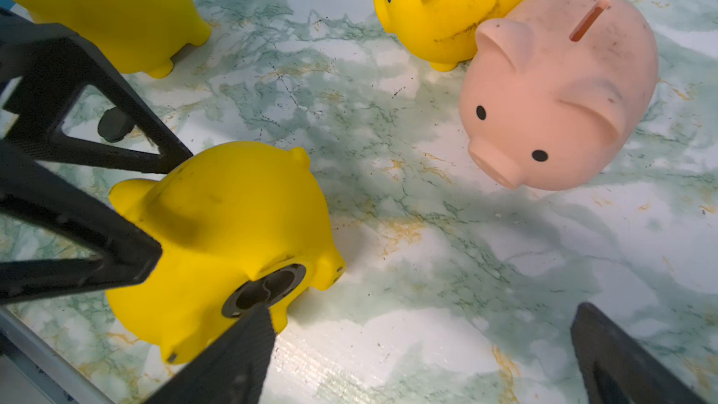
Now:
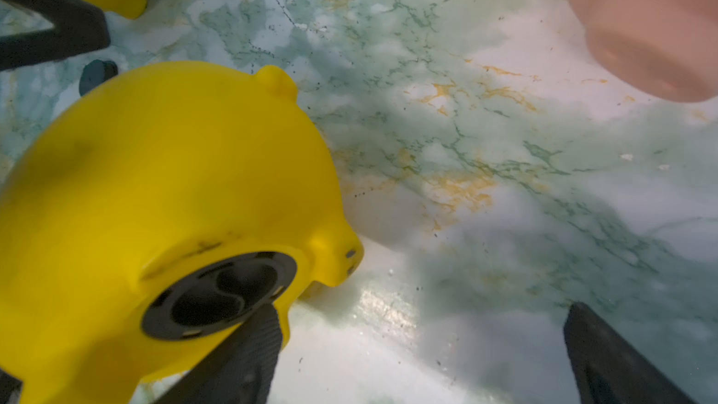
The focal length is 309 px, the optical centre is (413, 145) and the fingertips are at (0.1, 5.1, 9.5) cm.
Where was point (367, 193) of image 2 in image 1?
[340, 228]
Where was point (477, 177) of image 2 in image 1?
[414, 222]
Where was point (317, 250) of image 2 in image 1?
[321, 265]
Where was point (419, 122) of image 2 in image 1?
[380, 183]
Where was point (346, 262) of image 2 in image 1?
[335, 274]
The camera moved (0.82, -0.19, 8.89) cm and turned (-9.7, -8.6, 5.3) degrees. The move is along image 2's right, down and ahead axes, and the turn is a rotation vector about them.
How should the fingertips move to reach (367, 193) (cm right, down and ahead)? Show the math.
Match in image 1: (340, 228)
Lens distortion: small
Corrected for the turn = (340, 228) rotated by (9.7, 8.6, -5.3) degrees = (394, 177)
Parallax in x = 394 - 367 = 27 px
Pixels from centre = 394 - 413 = -19 px
Depth = (focal length × move right - pixels from centre × move ahead) / parallax = (309 × 0.82 - (-19) × 8.89) / 27 = (253.38 - (-168.91)) / 27 = 422.29 / 27 = 15.6 cm
Right of the camera = (x - centre x) × depth / focal length = (367 - 413) × 15.6 / 309 = -2.3 cm
Down from the camera = (y - centre y) × depth / focal length = (193 - 145) × 15.6 / 309 = 2.4 cm
Offset = (right, down, depth) - fingertips = (-2.3, 2.4, 15.6) - (0.1, 5.1, 9.5) = (-2.4, -2.7, 6.1) cm
If I closed now, would that point be between the fingertips? no
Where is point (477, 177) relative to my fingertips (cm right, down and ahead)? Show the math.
Match in image 1: (414, 222)
Lens distortion: small, but non-square pixels can throw off triangulation
Estimated depth ≈ 14.5 cm
Right of the camera = (x - centre x) × depth / focal length = (477 - 413) × 14.5 / 309 = 3.0 cm
Down from the camera = (y - centre y) × depth / focal length = (177 - 145) × 14.5 / 309 = 1.5 cm
Offset = (right, down, depth) - fingertips = (3.0, 1.5, 14.5) - (0.1, 5.1, 9.5) = (2.9, -3.6, 5.0) cm
If I closed now, would that point be between the fingertips? no
